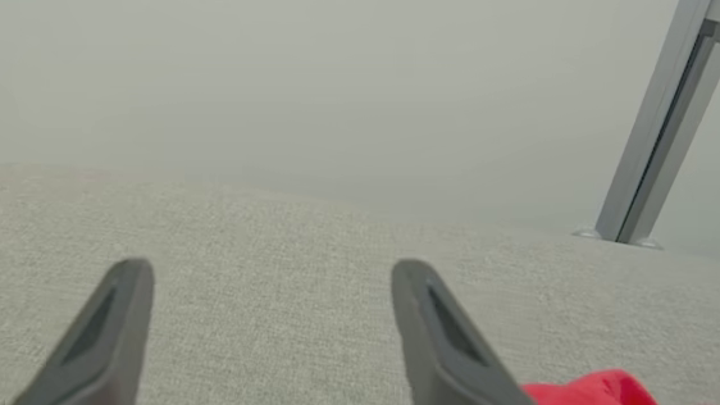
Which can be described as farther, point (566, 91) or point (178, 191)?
point (566, 91)

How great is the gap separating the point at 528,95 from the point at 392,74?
151mm

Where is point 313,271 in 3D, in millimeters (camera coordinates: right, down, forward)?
(-28, 40, 370)

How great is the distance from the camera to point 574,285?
1.304 ft

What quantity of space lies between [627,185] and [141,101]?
23.24 inches

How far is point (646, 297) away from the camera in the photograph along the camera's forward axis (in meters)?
0.40

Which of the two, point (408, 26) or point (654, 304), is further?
point (408, 26)

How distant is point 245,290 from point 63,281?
99 millimetres

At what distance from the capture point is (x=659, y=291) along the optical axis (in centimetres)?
40.9

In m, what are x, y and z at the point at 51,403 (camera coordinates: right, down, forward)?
(-0.036, 0.024, 0.070)

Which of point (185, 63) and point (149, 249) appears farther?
point (185, 63)

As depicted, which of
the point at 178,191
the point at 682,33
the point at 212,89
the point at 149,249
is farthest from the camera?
the point at 212,89

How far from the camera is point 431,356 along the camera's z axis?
0.280ft

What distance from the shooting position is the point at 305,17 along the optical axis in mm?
713

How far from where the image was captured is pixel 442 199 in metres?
0.79

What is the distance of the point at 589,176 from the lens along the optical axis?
2.496ft

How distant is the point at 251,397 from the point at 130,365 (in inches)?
7.57

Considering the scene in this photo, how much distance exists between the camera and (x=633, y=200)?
780 millimetres

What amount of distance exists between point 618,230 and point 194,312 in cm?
61.8

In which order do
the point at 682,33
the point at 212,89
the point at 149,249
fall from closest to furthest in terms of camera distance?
the point at 149,249
the point at 682,33
the point at 212,89

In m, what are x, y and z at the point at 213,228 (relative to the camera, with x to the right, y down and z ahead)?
(-0.096, 0.017, 0.403)

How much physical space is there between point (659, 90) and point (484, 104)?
0.18 metres

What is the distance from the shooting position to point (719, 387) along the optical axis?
0.32 metres
